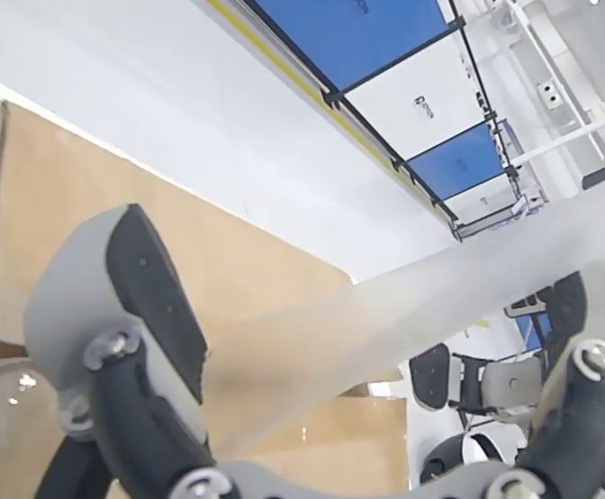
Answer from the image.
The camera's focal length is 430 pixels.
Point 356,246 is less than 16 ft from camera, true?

Yes

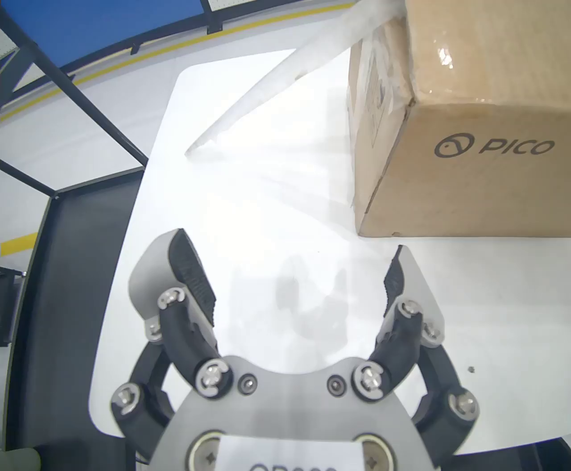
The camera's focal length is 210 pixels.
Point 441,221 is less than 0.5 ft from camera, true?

No

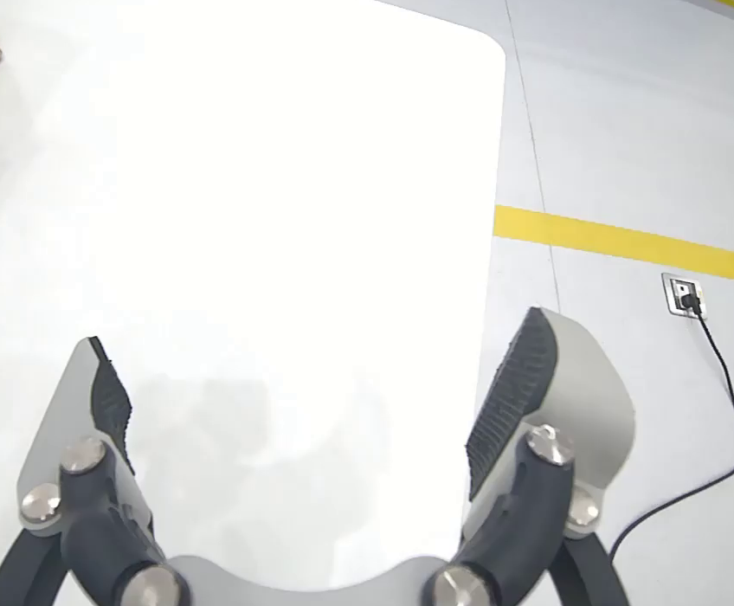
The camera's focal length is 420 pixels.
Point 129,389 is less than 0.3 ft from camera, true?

No

